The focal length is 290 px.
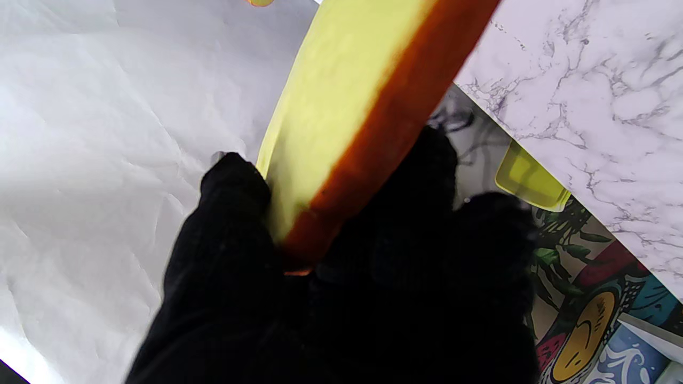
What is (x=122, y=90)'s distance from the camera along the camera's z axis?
681 millimetres

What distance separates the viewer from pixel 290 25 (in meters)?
0.722

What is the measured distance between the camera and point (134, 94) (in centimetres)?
68.7

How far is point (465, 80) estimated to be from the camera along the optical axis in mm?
454

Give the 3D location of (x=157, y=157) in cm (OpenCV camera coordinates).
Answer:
(-45.0, -11.7, 73.5)

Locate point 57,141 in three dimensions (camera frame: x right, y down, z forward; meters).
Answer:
(-0.662, -0.150, 0.684)

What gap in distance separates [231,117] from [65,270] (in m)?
0.507

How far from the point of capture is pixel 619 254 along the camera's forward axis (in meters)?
0.751

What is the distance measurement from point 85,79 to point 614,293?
4.701 feet

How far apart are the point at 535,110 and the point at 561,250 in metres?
0.561

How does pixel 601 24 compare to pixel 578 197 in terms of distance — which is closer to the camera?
pixel 601 24

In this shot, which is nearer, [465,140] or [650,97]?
[650,97]

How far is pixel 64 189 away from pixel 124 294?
11.88 inches

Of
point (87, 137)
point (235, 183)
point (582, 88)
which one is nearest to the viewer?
point (235, 183)

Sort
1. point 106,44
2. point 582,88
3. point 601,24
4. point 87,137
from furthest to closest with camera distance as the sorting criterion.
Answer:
1. point 87,137
2. point 106,44
3. point 582,88
4. point 601,24

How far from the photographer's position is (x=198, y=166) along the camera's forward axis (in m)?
0.758

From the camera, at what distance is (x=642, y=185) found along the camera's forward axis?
1.203ft

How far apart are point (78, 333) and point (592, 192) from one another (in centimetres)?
99.6

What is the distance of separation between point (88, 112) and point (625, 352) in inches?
58.29

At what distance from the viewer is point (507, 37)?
1.116 ft

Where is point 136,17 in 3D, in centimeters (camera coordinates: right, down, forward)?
(-44.9, -42.1, 65.1)

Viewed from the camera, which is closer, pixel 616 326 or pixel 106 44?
pixel 106 44

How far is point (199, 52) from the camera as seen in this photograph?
0.688 meters
